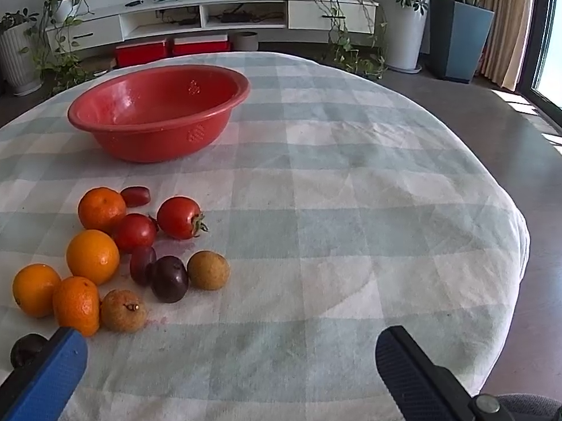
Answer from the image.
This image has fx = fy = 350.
Would you mind estimating how wide the brown fruit @ (207, 269) is (centimeters)? Round it.
A grasp on the brown fruit @ (207, 269) requires a jaw opening of about 3 cm.

Please check if the small red tomato @ (179, 217)'s width goes beyond 2 cm.
yes

Please compute the straight-line distance between the small red tomato @ (179, 217) and the brown fruit @ (207, 269). In centimeters, please. Round it.
A string stretched from the small red tomato @ (179, 217) to the brown fruit @ (207, 269) would measure 5 cm.

Pick the farther one: the red colander bowl or the brown fruit @ (207, 269).
Of the two, the red colander bowl and the brown fruit @ (207, 269), the farther is the red colander bowl.

